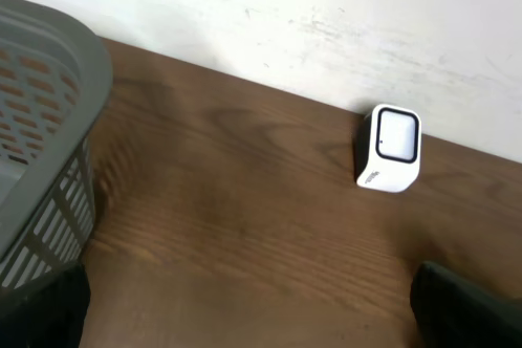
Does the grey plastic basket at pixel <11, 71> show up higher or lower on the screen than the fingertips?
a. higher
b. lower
a.
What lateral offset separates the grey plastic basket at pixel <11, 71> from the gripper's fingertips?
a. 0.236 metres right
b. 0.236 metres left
b.
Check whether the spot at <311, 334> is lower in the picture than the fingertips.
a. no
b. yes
b.
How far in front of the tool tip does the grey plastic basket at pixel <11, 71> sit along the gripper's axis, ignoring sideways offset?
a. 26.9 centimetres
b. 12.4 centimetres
a.
